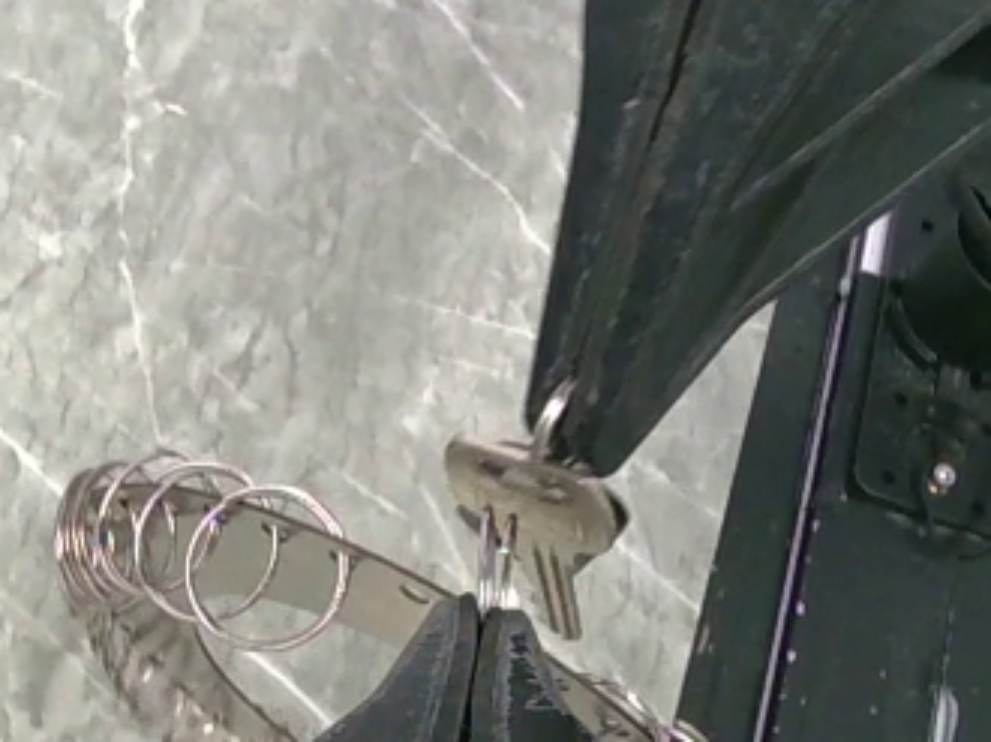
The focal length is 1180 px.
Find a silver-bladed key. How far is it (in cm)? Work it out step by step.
Pixel: (560, 521)
Endpoints: (510, 543), (597, 478)
Span in pixels = √((597 - 510)² + (543 - 478)²) = 109 px
Physical span ≈ 1.5 cm
Depth = focal length · physical span / span in pixels = 1180 · 1.5 / 109 = 16.2 cm
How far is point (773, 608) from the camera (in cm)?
46.4
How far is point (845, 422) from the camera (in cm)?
50.5
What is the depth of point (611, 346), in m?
0.14
